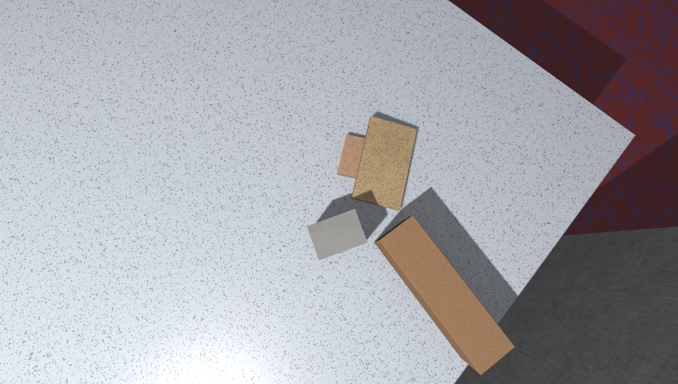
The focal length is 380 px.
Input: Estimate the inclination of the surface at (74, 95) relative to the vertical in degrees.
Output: About 90°.
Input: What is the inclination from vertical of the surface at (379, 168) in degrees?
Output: About 81°.
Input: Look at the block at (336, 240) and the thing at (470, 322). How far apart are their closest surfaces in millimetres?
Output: About 16 millimetres.
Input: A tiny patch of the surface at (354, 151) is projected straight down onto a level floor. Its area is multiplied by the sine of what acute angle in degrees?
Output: About 90°.
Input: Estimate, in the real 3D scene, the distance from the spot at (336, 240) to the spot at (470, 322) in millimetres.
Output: About 209 millimetres.
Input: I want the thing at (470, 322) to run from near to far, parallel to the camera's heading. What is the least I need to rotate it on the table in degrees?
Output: About 36°.
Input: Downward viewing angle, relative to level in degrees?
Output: About 81°.
